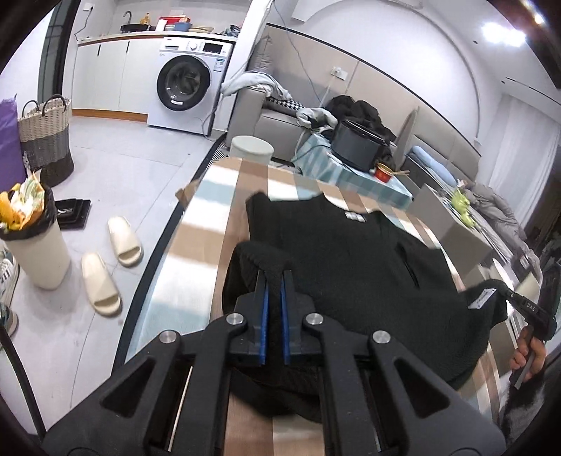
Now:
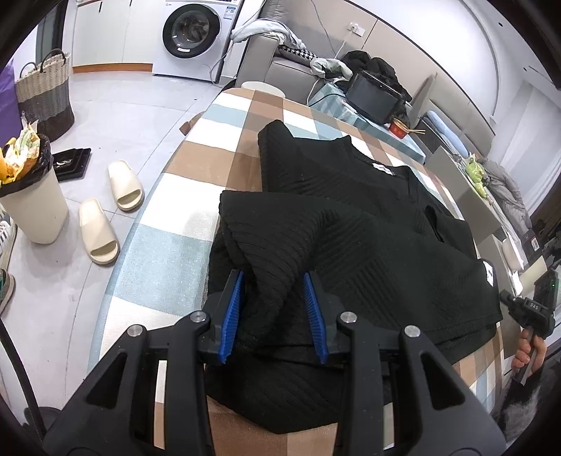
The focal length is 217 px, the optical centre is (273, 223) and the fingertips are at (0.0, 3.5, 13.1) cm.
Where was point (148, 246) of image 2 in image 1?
[161, 316]
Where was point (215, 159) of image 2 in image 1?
[208, 240]
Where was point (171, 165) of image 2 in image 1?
[172, 247]
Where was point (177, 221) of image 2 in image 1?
[181, 298]
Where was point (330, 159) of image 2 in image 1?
[306, 215]
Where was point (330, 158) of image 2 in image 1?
[306, 214]
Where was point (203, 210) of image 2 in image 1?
[201, 288]
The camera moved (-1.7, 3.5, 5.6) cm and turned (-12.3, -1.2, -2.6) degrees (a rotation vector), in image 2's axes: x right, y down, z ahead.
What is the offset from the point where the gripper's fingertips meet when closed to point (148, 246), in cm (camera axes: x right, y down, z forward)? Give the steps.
In image 1: (161, 316)
Lens distortion: too large to triangulate
Depth: about 16.6 cm
Right of the camera: about -11.0 cm
Down from the camera: about 2.1 cm
Offset = (right, down, depth) - fingertips = (-11.0, 2.1, 16.6) - (0.0, 3.5, 13.1) = (-11.0, -1.4, 3.5) cm
Between the fingers? no
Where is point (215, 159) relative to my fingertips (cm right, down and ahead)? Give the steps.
In image 1: (208, 240)
Lens distortion: too large to triangulate
Depth: about 26.1 cm
Right of the camera: about -7.4 cm
Down from the camera: about -8.1 cm
Offset = (right, down, depth) - fingertips = (-7.4, -8.1, 26.1) - (0.0, 3.5, 13.1) = (-7.4, -11.6, 13.0) cm
Between the fingers? no
